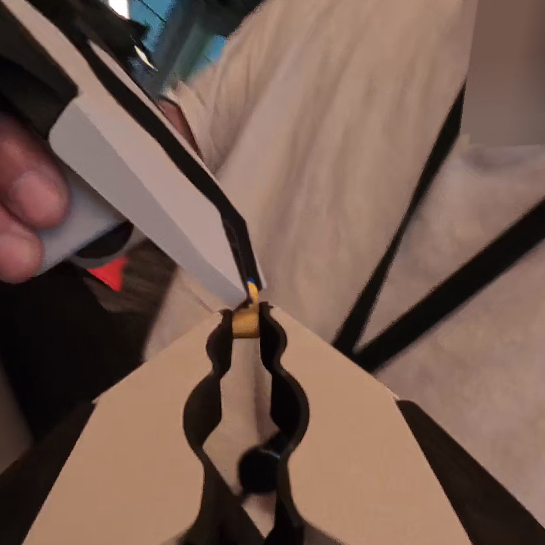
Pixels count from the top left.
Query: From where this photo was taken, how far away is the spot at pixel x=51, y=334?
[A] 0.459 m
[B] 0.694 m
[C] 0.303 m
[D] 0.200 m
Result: C
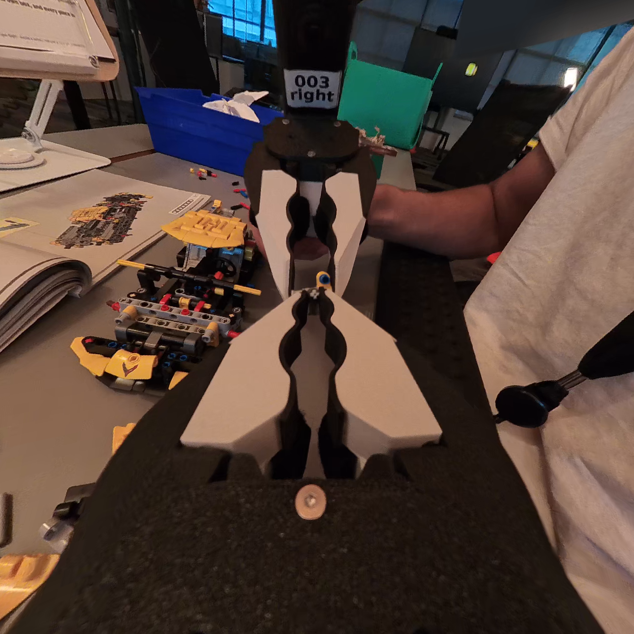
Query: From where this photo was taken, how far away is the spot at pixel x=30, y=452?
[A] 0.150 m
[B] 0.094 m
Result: A
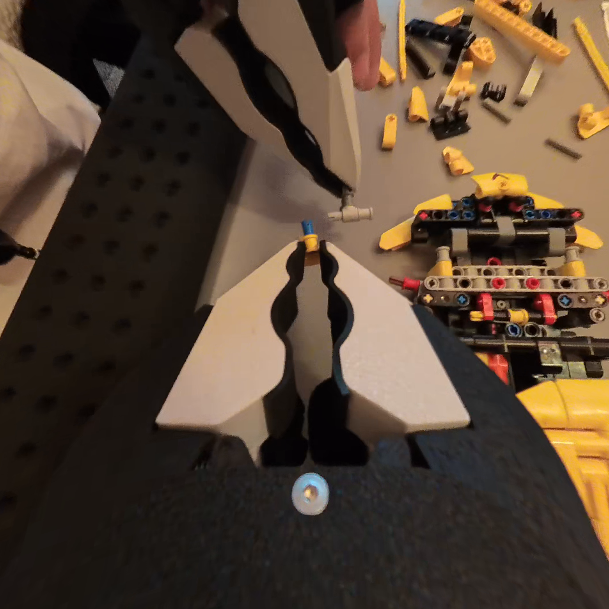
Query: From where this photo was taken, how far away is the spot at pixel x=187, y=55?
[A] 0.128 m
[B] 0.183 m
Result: A
